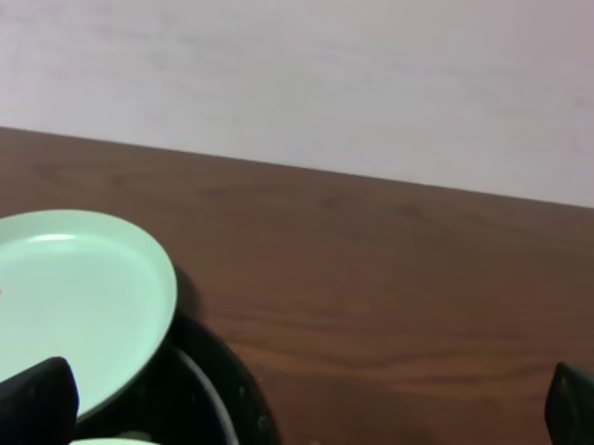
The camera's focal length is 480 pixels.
For the smeared plate at x=46, y=286, what's the left/right correction for the gripper? Measure in centimetres. -> About 18.2 cm left, I think.
The smeared plate at x=46, y=286: how far in front of the fingers, along the direction the hand points? Measure in centimetres. -> Roughly 21.2 cm ahead of the tips.
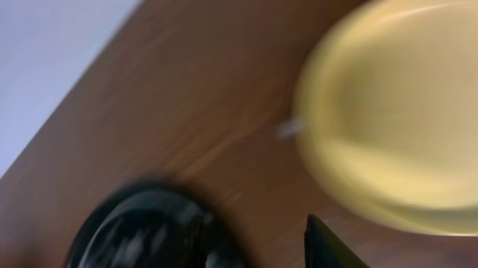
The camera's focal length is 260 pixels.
For the glossy yellow plate at x=402, y=99, what's the left/right correction for the gripper? Measure in centimetres. -> About 12.6 cm right, I think.
The glossy yellow plate at x=402, y=99: how far in front of the fingers, along the direction the hand points? Measure in centimetres. -> Roughly 14.2 cm ahead of the tips.
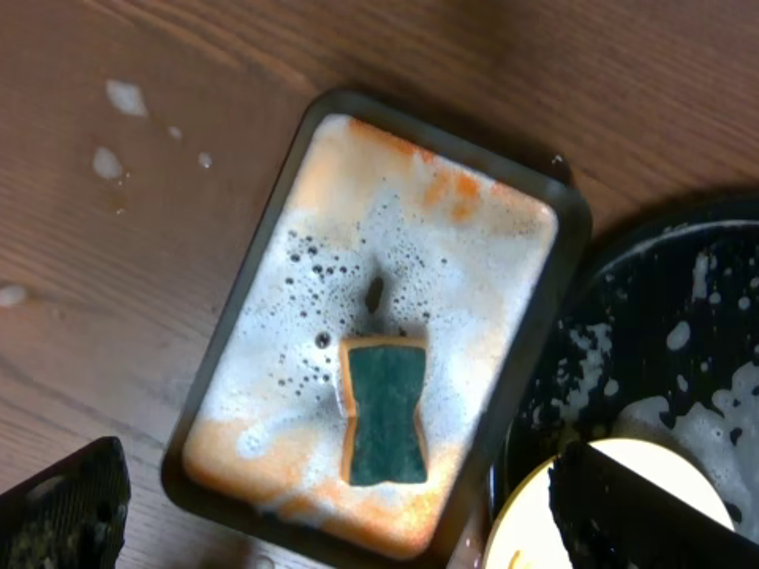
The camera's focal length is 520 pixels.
For the soapy rectangular tray at x=310, y=542, what's the left/right correction for the gripper? Measure in centimetres. -> About 1.9 cm left, I think.
The soapy rectangular tray at x=310, y=542: how far in front of the fingers, along the direction the hand points? Measure in centimetres. -> Roughly 15.9 cm ahead of the tips.
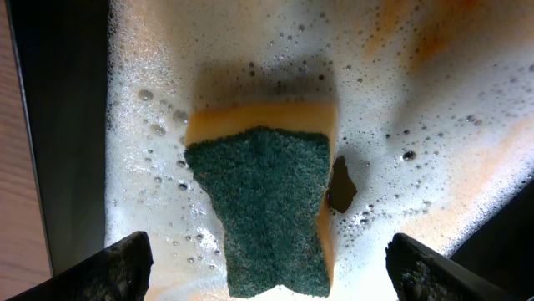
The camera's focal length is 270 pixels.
For the sponge at x=259, y=151, what's the left/right correction for the gripper? Measure in centimetres. -> About 0.2 cm left, I think.
The sponge at x=259, y=151: how far in front of the fingers, along the direction the hand points? Measure in centimetres. -> Roughly 0.9 cm ahead of the tips.
